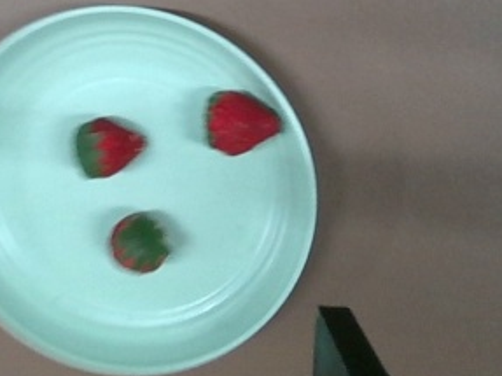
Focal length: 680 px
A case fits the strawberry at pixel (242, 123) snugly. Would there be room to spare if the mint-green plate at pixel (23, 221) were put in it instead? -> No.
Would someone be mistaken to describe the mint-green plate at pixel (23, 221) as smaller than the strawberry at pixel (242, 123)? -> Yes.
